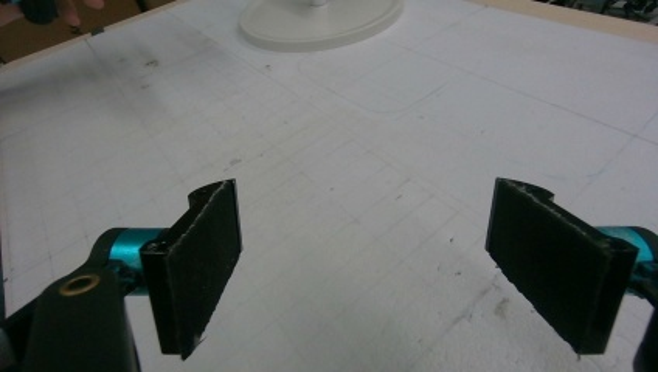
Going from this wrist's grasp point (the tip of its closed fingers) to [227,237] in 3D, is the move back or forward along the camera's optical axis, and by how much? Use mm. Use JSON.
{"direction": "back", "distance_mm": 19}

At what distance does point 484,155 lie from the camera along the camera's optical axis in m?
0.23

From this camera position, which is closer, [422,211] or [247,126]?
[422,211]

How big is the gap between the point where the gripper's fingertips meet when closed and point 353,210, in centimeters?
10.0

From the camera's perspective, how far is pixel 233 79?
0.35 m

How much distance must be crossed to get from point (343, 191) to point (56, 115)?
0.33m

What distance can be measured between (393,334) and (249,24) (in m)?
0.40

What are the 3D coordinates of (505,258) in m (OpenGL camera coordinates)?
(0.050, -0.021, -0.095)

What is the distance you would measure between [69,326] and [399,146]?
22.1 centimetres

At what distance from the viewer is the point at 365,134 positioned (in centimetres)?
26.0

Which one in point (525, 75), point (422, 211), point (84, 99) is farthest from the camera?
point (84, 99)

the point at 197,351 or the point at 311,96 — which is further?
the point at 311,96

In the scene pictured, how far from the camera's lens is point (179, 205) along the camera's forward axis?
0.770 feet

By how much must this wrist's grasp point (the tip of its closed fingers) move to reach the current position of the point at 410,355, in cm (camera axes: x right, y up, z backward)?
(2.8, -7.0, -3.8)

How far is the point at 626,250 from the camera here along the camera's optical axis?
6.3 centimetres

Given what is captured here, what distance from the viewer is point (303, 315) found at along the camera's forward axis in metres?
0.17

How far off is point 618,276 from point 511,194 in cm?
3.1

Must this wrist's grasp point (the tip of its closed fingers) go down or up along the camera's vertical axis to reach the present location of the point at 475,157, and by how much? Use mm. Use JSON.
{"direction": "up", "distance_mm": 26}

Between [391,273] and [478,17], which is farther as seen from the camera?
[478,17]

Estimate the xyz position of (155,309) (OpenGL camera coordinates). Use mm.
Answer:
(-34, -25, -67)

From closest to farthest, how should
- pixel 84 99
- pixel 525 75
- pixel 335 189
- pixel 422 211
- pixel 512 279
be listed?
pixel 512 279, pixel 422 211, pixel 335 189, pixel 525 75, pixel 84 99

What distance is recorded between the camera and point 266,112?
29.9 centimetres

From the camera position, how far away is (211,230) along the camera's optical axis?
0.08 meters

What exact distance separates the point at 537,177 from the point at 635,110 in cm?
10.3

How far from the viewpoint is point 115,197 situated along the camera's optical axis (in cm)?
24.9

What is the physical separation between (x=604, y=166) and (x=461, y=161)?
0.277ft

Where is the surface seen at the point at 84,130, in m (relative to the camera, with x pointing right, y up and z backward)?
(-0.233, 0.052, -0.320)
